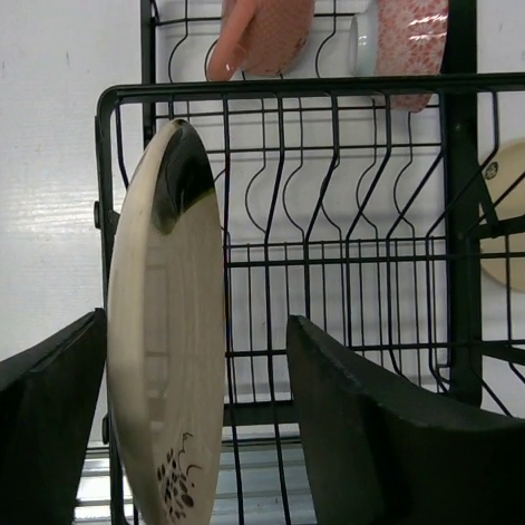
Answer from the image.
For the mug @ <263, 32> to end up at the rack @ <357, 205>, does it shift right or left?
right

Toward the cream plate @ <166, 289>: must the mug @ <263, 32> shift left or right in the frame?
left

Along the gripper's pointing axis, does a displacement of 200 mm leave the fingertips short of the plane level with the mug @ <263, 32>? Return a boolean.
true

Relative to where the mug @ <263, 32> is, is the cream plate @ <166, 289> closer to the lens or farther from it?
closer

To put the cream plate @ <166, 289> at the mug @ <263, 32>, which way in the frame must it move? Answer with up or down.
up

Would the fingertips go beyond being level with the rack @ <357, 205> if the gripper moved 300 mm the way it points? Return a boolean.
true

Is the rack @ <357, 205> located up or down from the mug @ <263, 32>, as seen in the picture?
down

